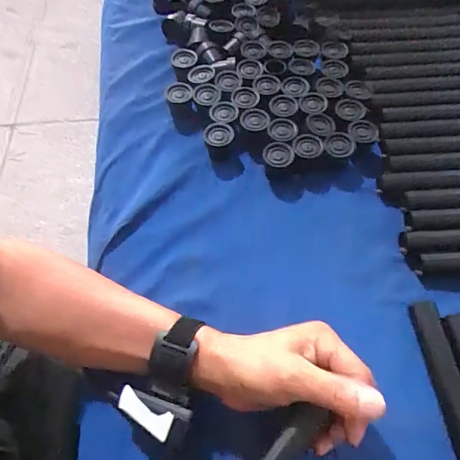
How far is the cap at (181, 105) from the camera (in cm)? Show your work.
Opposite edges: (176, 82), (187, 135)
Physical size: about 6.7 cm
Size in pixels = sqrt((187 - 176)^2 + (135 - 82)^2) = 54 px
Focal length: about 390 px
Depth = focal length * physical size / size in pixels = 390 * 6.7 / 54 = 48.4 cm
